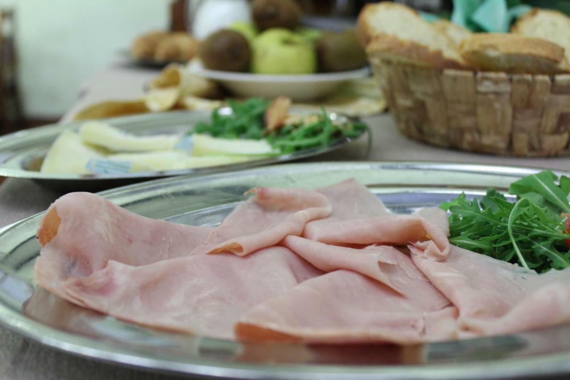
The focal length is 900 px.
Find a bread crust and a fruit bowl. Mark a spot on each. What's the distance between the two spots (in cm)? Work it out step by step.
Bread crust: pixel (409, 52), depth ≈ 80.6 cm
Fruit bowl: pixel (280, 81), depth ≈ 105.8 cm
Offset across the image ≈ 11.7 cm
Depth offset = 105.8 - 80.6 = 25.2 cm
Distance = √(offset across the image² + depth offset²) = √(11.7² + 25.2²) = 27.8 cm
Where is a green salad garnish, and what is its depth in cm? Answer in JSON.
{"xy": [278, 137], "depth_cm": 84.9}
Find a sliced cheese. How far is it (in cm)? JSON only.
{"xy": [173, 160], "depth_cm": 75.0}
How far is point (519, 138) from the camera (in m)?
0.804
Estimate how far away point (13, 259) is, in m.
0.559
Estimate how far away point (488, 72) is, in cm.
78.1
